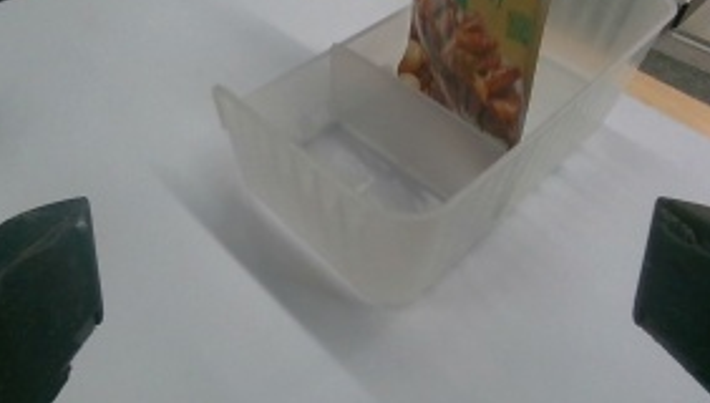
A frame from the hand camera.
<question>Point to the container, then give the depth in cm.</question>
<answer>378,232, 22.4 cm</answer>
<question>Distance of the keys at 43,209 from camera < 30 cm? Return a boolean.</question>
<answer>I don't see the keys anywhere in the frame.</answer>
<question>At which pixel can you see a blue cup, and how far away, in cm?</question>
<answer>I can't spot any blue cup.</answer>
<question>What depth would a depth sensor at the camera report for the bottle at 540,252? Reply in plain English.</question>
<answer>I can't see the bottle here.</answer>
